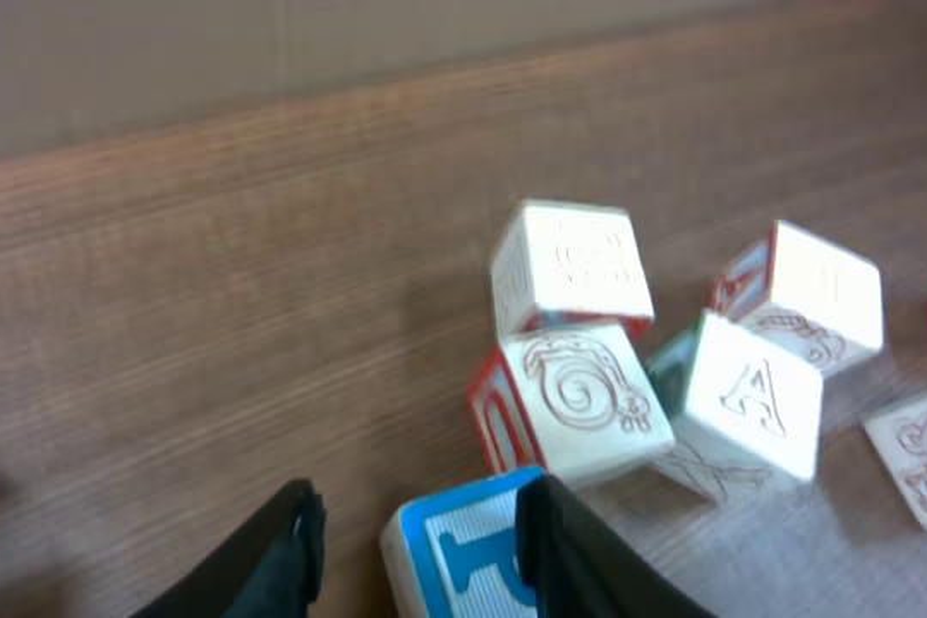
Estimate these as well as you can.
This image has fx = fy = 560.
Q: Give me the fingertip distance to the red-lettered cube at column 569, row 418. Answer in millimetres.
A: The gap is 40 millimetres.
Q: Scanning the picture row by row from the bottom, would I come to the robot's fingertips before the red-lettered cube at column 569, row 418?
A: Yes.
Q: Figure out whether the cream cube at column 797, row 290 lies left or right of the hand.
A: I'm going with right.
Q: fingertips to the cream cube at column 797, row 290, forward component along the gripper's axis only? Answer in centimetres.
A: The cream cube at column 797, row 290 is 6.2 centimetres ahead.
